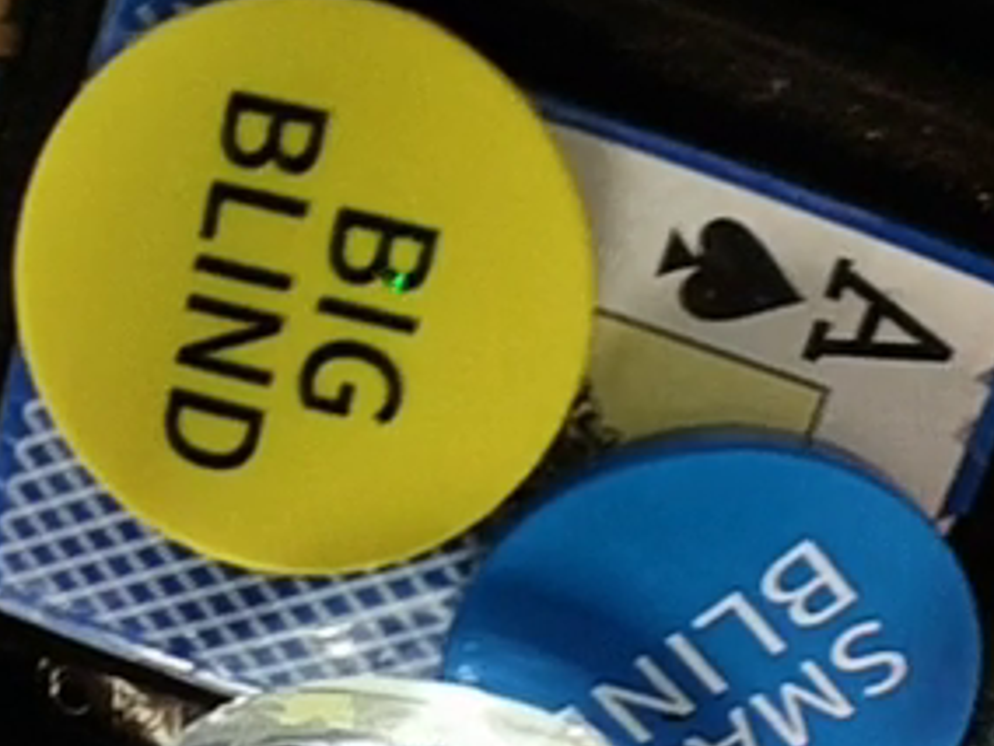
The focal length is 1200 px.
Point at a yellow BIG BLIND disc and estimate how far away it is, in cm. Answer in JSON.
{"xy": [309, 243], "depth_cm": 9.9}
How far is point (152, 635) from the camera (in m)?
0.11
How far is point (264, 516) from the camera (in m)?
0.10
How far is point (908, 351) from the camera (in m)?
0.10
